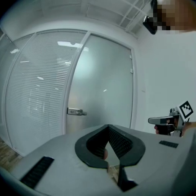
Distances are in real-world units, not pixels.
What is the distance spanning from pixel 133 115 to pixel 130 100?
8.52 inches

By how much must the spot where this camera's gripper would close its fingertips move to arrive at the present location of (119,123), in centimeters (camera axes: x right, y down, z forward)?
(26.0, 28.8, 59.4)

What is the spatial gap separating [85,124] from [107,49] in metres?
1.083

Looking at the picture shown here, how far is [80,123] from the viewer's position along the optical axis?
615mm

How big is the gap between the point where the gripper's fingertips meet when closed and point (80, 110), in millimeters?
565

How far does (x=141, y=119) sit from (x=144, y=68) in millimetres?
920

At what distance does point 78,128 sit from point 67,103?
11.79 inches

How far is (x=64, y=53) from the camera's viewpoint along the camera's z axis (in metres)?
0.574

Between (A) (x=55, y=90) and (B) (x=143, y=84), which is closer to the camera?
(A) (x=55, y=90)

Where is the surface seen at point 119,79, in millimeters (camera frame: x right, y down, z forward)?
(295, -265, 738)

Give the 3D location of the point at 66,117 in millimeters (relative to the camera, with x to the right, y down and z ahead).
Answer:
(-340, 211, 582)

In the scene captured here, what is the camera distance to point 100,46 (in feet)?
2.332

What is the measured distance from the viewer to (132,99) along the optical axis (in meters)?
0.733

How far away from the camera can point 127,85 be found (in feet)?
2.489

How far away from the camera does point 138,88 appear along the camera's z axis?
2.443ft

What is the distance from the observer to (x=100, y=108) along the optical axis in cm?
66.8

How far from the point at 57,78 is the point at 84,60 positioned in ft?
1.249

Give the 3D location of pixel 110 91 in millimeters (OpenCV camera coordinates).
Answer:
(149, -79, 701)

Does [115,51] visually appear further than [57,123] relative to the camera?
Yes

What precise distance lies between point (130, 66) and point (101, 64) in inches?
20.15

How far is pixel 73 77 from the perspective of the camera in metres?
0.621

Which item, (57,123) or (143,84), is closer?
(57,123)

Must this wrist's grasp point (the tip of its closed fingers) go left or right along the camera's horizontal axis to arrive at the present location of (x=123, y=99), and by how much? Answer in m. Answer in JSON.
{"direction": "right", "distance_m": 0.320}

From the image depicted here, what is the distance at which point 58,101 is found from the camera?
0.553m

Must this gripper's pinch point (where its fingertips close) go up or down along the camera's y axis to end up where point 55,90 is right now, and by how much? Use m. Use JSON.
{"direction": "up", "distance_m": 0.133}
